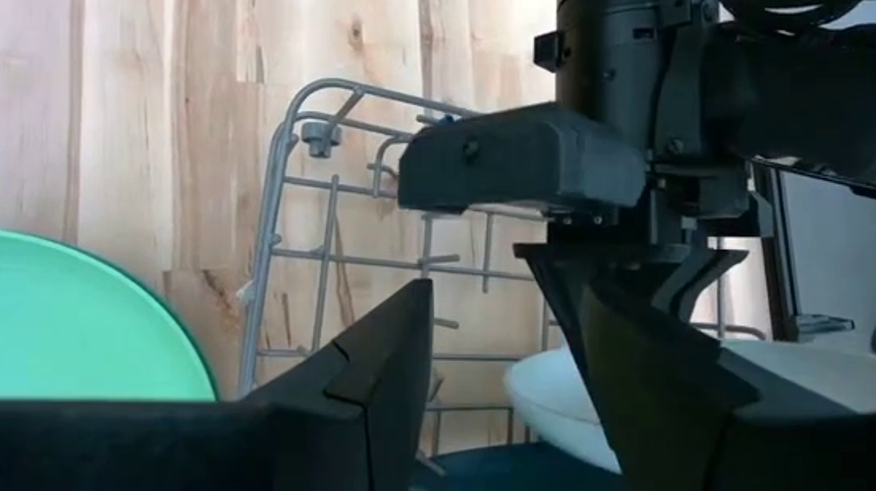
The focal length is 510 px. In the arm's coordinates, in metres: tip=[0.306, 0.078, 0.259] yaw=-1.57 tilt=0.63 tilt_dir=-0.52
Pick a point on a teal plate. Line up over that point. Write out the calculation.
Teal plate: at (65, 332)
Going straight down, the gripper lands at: (346, 299)
Gap right in the image ≈ -0.157 m
Gap up in the image ≈ -0.020 m
Image right, in the arm's axes = (cos(yaw), sin(yaw)) = (cos(-1.57), sin(-1.57)) = (0.001, -1.000)
Image up, in the arm's axes = (-sin(yaw), cos(yaw)) = (1.000, 0.001)
Move = gap right × image right + gap up × image up = -0.157 × (0.001, -1.000) + (-0.020) × (1.000, 0.001) = (-0.020, 0.157) m
Target = tip + move = (0.306, 0.078) + (-0.020, 0.157) = (0.286, 0.235) m
Distance to move = √((-0.020)² + 0.157²) = 0.158 m
Already lined up (within 0.02 m)? 0.158 ≥ 0.02, so no
